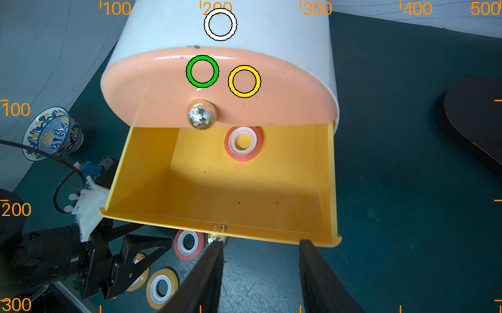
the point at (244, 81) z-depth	10.7 cm
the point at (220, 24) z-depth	10.0 cm
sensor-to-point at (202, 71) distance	10.4 cm
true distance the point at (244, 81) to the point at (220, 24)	3.2 cm
